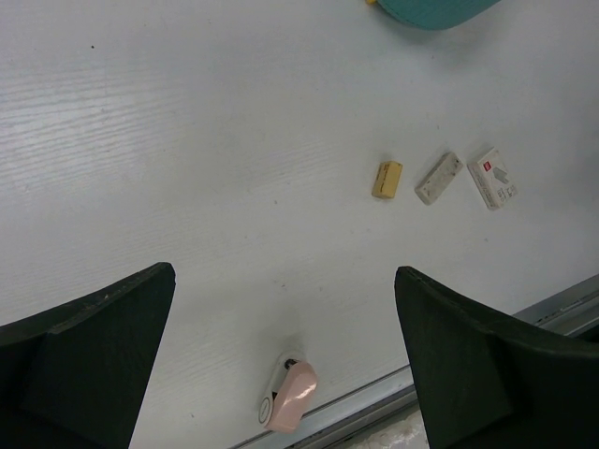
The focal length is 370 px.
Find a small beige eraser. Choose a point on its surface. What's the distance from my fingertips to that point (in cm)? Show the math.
Where the fingertips would meet: at (282, 271), depth ≈ 14.9 cm
Small beige eraser: at (389, 170), depth ≈ 32.7 cm
Ahead = object depth - fingertip depth = 32.7 - 14.9 = 17.8 cm
Right of the fingertips ≈ 8.9 cm
Down from the fingertips ≈ -7.0 cm
Distance = √(ahead² + right² + down²) = √(17.8² + 8.9² + (-7.0)²) = 21.1 cm
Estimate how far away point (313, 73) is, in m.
0.320
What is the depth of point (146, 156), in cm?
28.3
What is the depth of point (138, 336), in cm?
11.8
